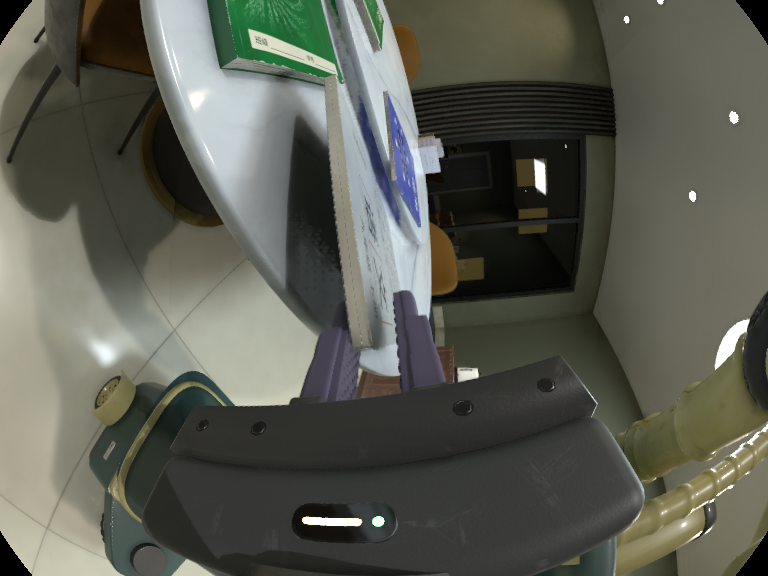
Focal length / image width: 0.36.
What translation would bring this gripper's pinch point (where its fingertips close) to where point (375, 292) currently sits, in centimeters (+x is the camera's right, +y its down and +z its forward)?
(-0.1, -1.0, 0.1)

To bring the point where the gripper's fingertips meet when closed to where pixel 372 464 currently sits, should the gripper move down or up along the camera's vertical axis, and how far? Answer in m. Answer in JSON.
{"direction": "down", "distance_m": 0.022}

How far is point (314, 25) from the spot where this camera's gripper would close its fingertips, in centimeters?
27.2

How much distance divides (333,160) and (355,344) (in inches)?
3.83

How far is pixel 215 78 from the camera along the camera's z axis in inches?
3.68

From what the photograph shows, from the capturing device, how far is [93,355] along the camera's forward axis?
1.352ft

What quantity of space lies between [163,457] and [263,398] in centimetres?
80.9

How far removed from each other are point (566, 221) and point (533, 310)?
3.558 ft

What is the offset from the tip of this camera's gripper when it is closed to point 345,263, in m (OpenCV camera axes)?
(-0.014, -0.024, -0.027)

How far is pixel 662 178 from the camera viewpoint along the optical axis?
1138mm

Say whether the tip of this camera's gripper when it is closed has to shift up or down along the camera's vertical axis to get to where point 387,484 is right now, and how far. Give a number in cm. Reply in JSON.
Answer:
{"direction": "down", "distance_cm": 2.3}

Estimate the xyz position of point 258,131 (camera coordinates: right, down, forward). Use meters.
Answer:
(-0.075, -0.094, 0.134)

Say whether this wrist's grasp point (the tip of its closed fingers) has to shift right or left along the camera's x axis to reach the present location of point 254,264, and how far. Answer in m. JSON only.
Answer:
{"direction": "left", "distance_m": 0.071}

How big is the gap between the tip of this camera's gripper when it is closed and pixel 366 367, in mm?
158

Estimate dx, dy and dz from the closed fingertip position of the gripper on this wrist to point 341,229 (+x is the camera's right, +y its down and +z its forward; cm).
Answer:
(-1.7, -4.1, -2.4)

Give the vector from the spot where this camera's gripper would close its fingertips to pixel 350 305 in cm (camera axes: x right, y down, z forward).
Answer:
(-1.1, -0.5, -3.1)

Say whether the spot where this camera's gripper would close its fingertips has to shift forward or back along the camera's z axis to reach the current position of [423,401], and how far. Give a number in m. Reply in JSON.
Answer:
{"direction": "back", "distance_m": 0.093}

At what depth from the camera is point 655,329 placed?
1437mm

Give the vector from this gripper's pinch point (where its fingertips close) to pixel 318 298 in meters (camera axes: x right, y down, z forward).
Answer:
(-0.045, -0.005, 0.047)

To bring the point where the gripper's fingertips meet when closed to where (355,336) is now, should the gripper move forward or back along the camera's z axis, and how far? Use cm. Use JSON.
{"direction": "back", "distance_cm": 3.3}
